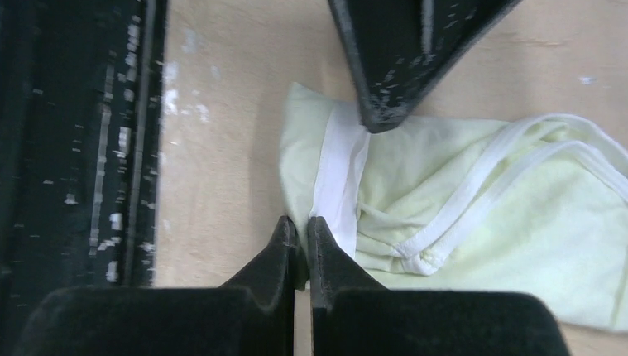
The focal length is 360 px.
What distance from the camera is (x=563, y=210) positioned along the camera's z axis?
0.173 metres

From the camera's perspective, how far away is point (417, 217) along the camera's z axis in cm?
16.1

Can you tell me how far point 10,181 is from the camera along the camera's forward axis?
147 mm

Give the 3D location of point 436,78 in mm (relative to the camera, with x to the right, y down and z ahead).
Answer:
(39, -32, 117)

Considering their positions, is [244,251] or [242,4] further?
[242,4]

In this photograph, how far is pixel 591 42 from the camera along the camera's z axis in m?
0.210

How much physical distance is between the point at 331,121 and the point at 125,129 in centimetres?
9.2

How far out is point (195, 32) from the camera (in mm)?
176

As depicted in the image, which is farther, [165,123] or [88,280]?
[165,123]

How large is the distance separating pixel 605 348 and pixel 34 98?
0.292 m

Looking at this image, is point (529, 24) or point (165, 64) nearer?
point (165, 64)

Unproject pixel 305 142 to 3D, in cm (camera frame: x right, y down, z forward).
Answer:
(-0.4, -1.5, 15.3)

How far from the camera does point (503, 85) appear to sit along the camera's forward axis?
0.196m

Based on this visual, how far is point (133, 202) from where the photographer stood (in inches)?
6.12

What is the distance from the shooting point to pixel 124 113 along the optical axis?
16.1 centimetres

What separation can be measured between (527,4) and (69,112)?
9.71 inches

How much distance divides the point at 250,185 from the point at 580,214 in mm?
159

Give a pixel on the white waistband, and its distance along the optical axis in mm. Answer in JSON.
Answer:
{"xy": [338, 182], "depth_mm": 152}
